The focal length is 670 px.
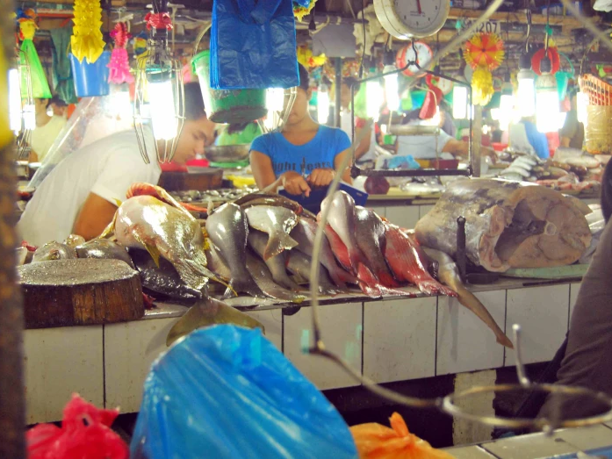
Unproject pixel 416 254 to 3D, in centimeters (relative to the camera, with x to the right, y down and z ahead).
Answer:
(59, 13, 362)

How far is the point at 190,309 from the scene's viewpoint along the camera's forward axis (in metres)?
2.85

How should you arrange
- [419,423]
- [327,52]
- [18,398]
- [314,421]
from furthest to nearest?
[327,52]
[419,423]
[314,421]
[18,398]

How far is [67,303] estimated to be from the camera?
9.10 feet

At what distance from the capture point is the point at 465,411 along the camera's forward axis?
350 cm

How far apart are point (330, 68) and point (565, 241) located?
9.10 metres

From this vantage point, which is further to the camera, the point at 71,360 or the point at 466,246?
the point at 466,246

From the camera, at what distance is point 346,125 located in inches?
489

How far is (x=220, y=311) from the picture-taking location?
279 centimetres

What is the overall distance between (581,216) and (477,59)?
4057mm

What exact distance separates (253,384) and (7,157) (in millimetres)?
699

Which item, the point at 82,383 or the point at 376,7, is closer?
the point at 82,383

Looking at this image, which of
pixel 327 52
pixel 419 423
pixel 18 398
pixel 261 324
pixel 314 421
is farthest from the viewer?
pixel 327 52

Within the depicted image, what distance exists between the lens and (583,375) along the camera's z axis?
261 cm

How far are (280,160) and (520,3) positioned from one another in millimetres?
3278

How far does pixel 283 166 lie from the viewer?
17.1ft

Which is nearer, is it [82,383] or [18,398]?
[18,398]

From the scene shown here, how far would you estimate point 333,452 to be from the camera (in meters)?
1.37

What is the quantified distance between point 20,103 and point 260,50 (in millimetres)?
3152

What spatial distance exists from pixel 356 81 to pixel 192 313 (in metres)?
2.02

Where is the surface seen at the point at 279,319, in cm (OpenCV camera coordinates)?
(-12, 42, 316)

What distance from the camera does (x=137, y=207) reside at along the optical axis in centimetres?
337

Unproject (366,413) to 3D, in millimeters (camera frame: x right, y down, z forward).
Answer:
(309, 939, 3434)
